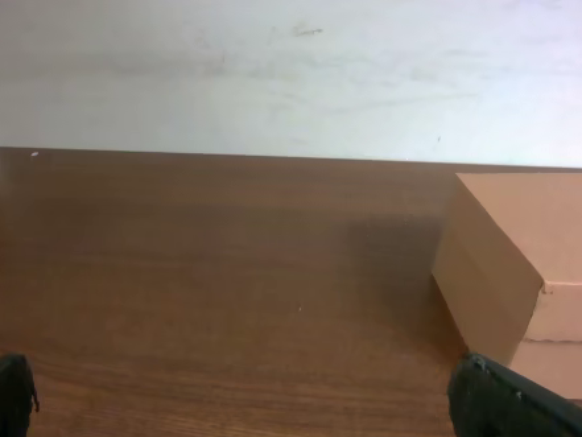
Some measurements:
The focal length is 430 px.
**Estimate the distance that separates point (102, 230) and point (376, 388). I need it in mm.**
327

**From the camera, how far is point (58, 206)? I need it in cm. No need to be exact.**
50

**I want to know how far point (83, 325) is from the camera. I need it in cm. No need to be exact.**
33

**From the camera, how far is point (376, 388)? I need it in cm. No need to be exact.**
29

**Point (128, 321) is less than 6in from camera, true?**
nope

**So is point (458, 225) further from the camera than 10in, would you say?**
yep

